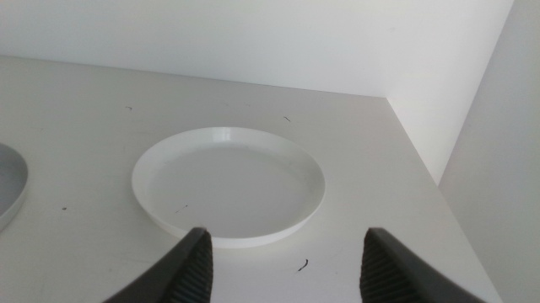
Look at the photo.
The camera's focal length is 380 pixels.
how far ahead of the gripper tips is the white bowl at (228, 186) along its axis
about 248 millimetres

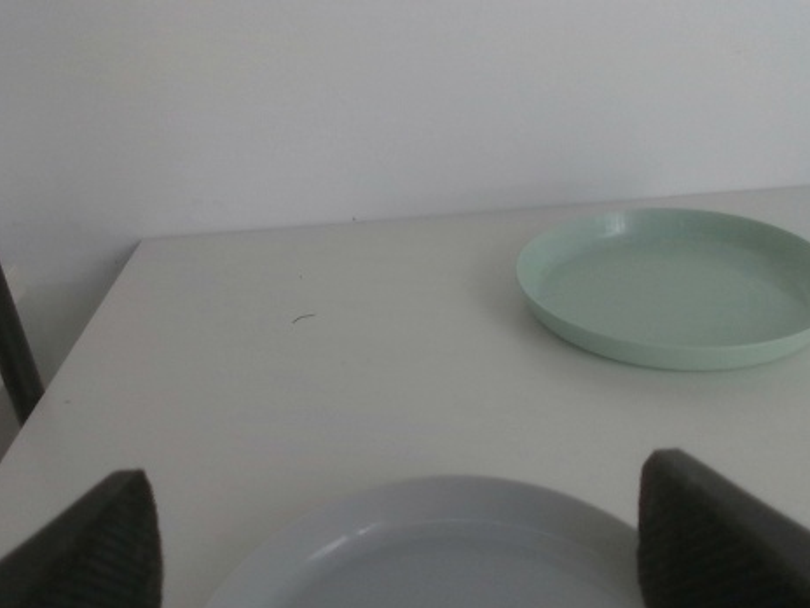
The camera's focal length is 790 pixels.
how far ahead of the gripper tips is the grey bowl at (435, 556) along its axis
about 173 millimetres

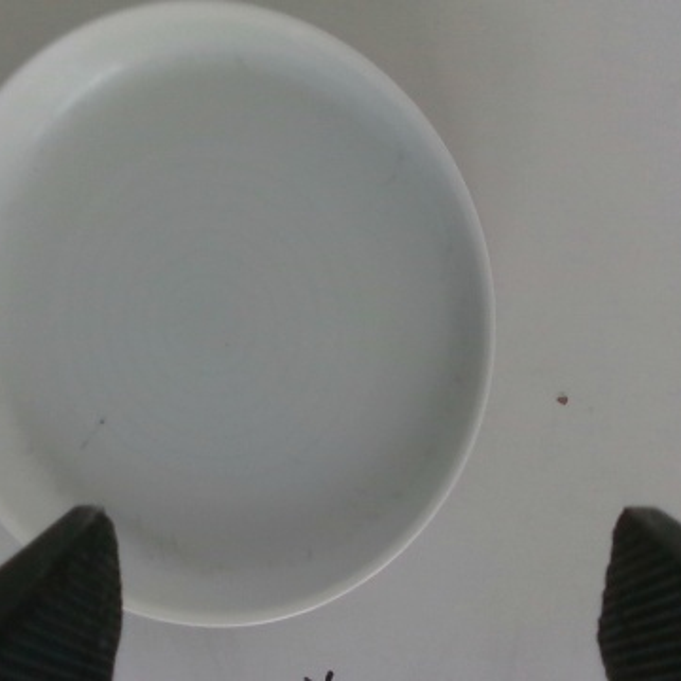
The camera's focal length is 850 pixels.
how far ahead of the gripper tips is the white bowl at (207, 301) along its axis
about 170 millimetres

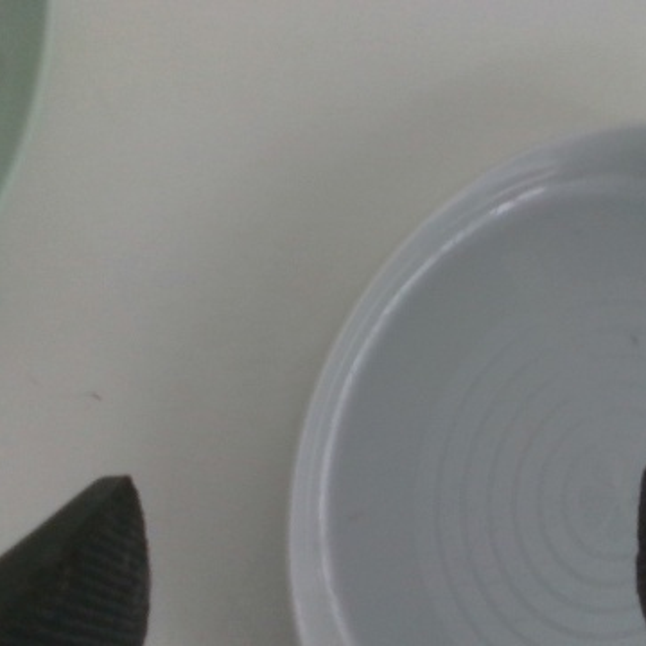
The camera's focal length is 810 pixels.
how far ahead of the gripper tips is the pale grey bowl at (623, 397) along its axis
about 94 millimetres

